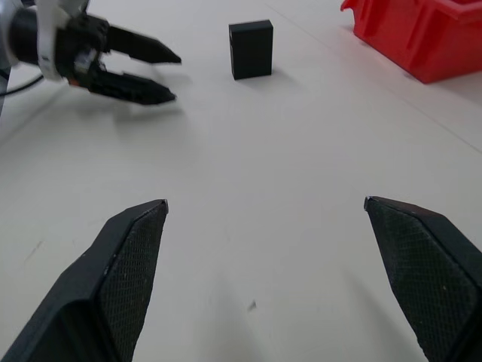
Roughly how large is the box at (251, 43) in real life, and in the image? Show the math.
Real size ≈ 5.8 cm
Edges: (250, 21), (254, 77)
Apparent size = √((254 − 250)² + (77 − 21)²) = 56 px
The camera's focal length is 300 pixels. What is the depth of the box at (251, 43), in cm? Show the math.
Depth = focal length × real size / apparent size = 300 × 5.8 / 56 = 31.1 cm
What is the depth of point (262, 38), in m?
0.309
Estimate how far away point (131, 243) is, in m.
0.071
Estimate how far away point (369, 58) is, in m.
0.367
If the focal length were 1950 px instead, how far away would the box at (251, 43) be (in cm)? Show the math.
Depth = focal length × real size / apparent size = 1950 × 5.8 / 56 = 202.0 cm
